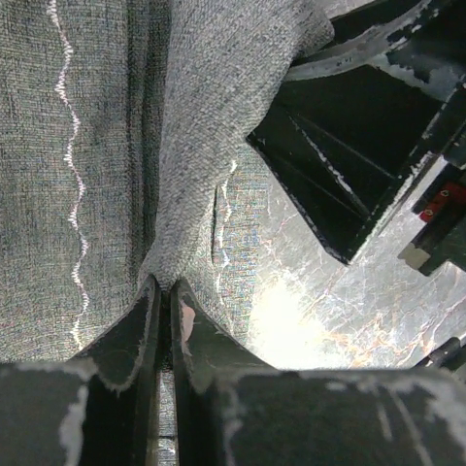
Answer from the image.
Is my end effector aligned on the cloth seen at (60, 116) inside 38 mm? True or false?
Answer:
false
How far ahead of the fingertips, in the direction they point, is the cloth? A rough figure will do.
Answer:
38 mm
